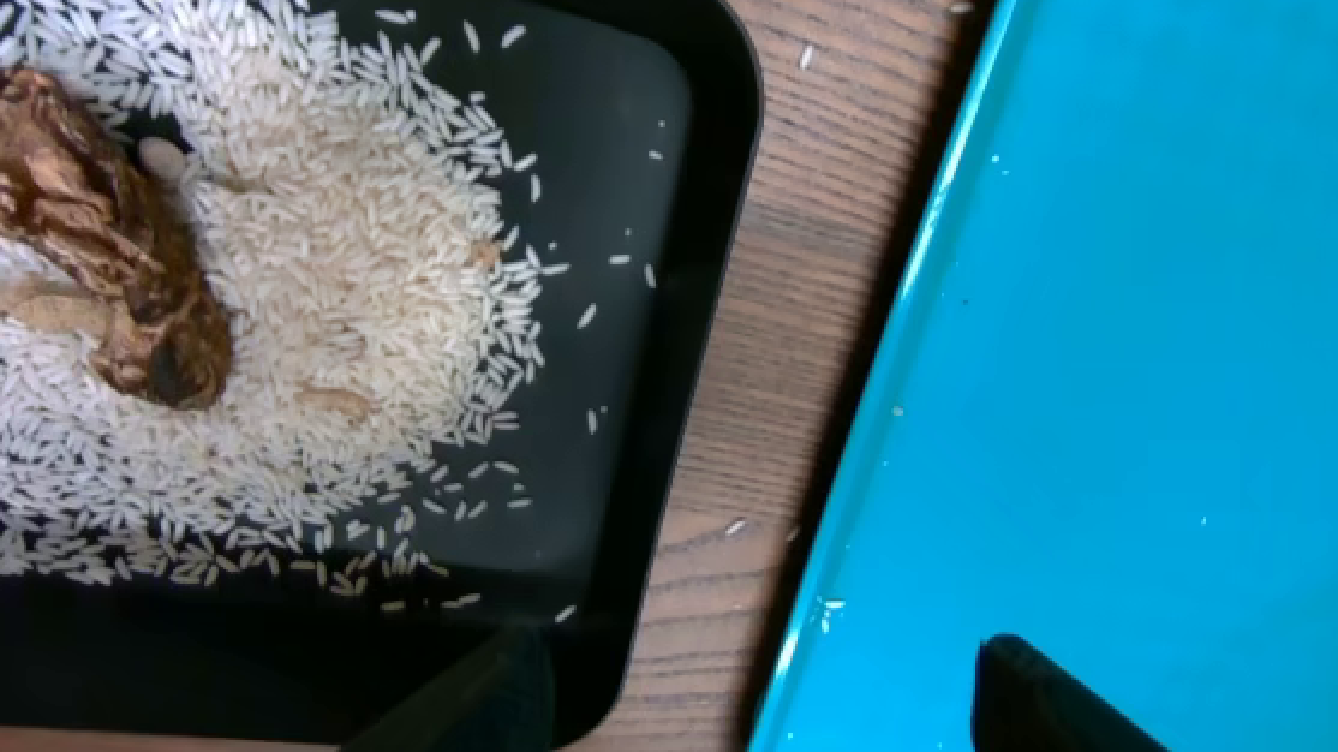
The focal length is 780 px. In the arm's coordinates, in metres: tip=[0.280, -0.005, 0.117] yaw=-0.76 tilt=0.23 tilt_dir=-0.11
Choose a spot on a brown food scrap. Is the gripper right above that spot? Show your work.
Brown food scrap: pixel (82, 207)
Going straight down, the gripper lands at: (689, 410)
Offset right in the image ≈ -0.120 m
Offset up in the image ≈ 0.046 m
Image right, in the arm's axes = (cos(yaw), sin(yaw)) = (cos(-0.76), sin(-0.76)) = (0.725, -0.689)
Image up, in the arm's axes = (-sin(yaw), cos(yaw)) = (0.689, 0.725)
Move = offset right · image right + offset up · image up = -0.120 · (0.725, -0.689) + 0.046 · (0.689, 0.725) = (-0.055, 0.116) m
New position = tip + move = (0.280, -0.005) + (-0.055, 0.116) = (0.225, 0.111) m
Length of the move = √((-0.055)² + 0.116²) = 0.128 m
Lined up (within 0.02 m)? 0.128 ≥ 0.02, so no
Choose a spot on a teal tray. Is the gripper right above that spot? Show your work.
Teal tray: pixel (1187, 467)
Going straight down, the gripper lands at: (689, 410)
Offset right in the image ≈ 0.163 m
Offset up in the image ≈ -0.040 m
Image right, in the arm's axes = (cos(yaw), sin(yaw)) = (cos(-0.76), sin(-0.76)) = (0.725, -0.689)
Image up, in the arm's axes = (-sin(yaw), cos(yaw)) = (0.689, 0.725)
Move = offset right · image right + offset up · image up = 0.163 · (0.725, -0.689) + (-0.040) · (0.689, 0.725) = (0.091, -0.141) m
New position = tip + move = (0.280, -0.005) + (0.091, -0.141) = (0.371, -0.146) m
Length of the move = √(0.091² + (-0.141)²) = 0.168 m
Lined up (within 0.02 m)? 0.168 ≥ 0.02, so no
